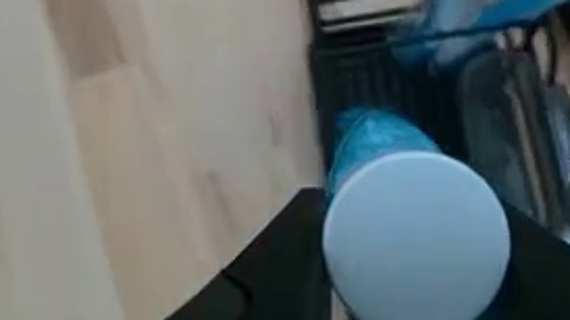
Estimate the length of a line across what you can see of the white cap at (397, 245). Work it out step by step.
Actual size: about 2.3 cm
Opposite edges: (323, 245), (508, 245)
Size in the image = 508 - 323 = 185 px
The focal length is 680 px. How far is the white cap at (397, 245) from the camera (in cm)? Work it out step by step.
Distance from the camera = focal length * actual size / size in the image = 680 * 2.3 / 185 = 8.5 cm
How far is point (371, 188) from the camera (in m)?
0.080
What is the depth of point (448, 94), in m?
0.285
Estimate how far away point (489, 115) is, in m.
0.242
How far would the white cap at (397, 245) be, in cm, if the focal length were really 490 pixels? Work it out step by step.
Distance from the camera = focal length * actual size / size in the image = 490 * 2.3 / 185 = 6.1 cm
